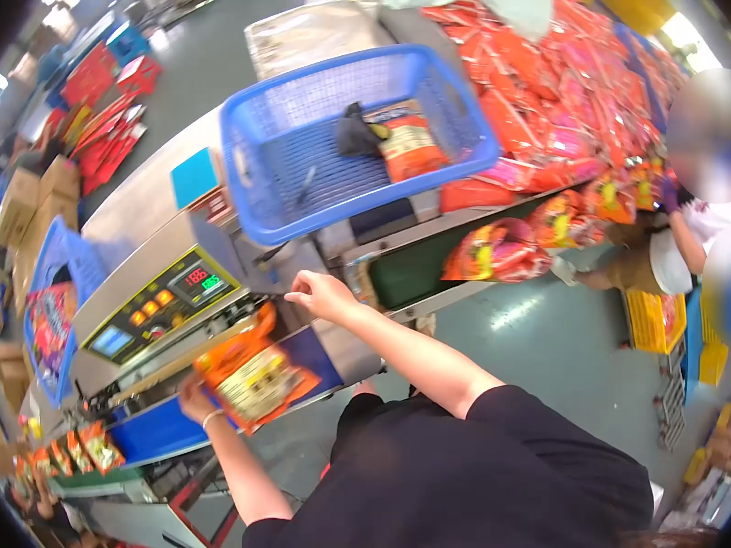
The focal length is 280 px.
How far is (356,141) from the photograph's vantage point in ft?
2.19

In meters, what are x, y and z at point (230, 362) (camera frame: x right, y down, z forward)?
(-0.268, 0.175, 0.493)

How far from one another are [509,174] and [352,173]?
1.367 feet

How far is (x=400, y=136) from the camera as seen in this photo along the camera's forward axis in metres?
0.66

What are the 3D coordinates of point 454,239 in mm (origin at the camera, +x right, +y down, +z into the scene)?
(229, -89, 694)

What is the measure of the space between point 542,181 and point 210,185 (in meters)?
0.87

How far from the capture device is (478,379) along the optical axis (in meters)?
0.32

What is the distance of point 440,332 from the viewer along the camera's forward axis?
53.87 inches

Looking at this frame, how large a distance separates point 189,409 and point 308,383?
0.27 meters

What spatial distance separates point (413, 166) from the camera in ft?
2.15

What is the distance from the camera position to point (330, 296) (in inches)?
17.67

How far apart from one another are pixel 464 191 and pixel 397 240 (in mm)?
229

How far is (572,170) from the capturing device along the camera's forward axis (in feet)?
1.98

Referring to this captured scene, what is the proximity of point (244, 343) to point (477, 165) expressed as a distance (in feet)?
1.94

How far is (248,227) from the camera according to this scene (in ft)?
1.69

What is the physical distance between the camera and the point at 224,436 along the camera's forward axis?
40.3 centimetres

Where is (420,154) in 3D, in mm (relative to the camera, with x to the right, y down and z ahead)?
(139, -303, 659)
